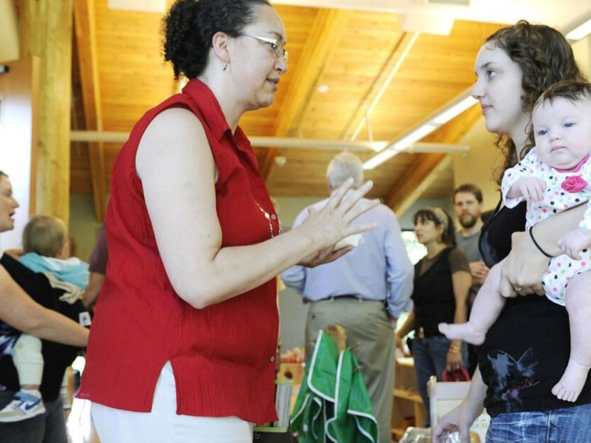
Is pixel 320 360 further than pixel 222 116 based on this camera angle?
Yes

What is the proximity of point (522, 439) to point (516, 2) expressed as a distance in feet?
21.2

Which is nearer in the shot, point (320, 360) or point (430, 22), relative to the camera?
point (320, 360)

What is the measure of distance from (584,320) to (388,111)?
10746mm

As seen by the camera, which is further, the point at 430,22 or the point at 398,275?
the point at 430,22

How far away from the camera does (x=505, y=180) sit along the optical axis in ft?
4.75

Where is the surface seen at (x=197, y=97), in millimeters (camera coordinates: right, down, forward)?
(-178, -226, 1383)

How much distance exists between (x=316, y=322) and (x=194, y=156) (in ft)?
8.98

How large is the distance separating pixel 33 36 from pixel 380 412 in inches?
137

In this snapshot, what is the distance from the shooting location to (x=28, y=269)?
2682 millimetres

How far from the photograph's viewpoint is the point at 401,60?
10259 mm

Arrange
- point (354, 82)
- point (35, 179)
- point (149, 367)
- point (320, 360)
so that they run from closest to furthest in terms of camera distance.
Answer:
1. point (149, 367)
2. point (320, 360)
3. point (35, 179)
4. point (354, 82)

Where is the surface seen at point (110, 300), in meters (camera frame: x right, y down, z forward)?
(-0.32, 0.14, 1.33)

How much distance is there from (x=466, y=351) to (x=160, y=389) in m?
3.75

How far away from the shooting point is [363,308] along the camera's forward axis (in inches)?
152

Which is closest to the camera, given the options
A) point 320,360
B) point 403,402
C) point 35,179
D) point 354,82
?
point 320,360

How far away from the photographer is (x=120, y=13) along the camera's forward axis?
9490 millimetres

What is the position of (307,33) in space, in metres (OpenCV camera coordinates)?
(0.16, -2.43, 9.74)

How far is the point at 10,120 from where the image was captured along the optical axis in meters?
4.19

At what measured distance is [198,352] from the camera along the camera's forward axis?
4.13ft

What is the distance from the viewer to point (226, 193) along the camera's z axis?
4.39 feet

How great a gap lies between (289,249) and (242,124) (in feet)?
37.0

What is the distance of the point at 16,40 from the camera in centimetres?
859
